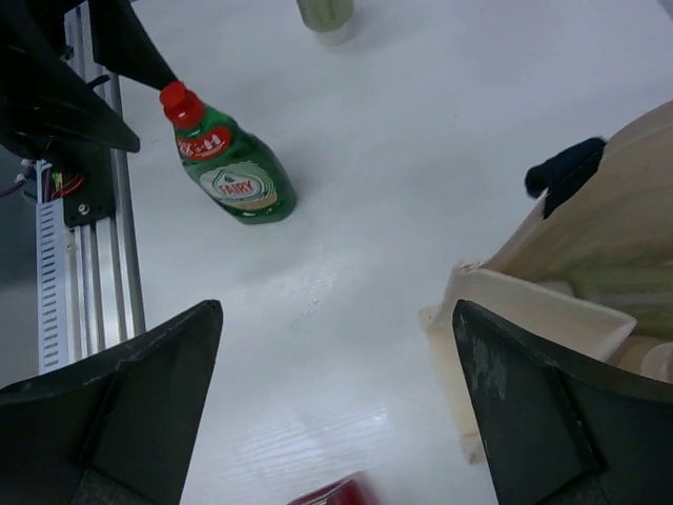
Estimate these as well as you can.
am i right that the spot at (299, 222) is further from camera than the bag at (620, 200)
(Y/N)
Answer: Y
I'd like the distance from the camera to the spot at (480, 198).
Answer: 0.46 meters
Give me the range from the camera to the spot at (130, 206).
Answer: 0.54 meters
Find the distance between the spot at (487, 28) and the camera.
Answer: 0.52 meters
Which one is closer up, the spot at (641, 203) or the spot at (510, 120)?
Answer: The spot at (641, 203)
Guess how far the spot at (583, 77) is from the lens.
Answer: 0.48 meters
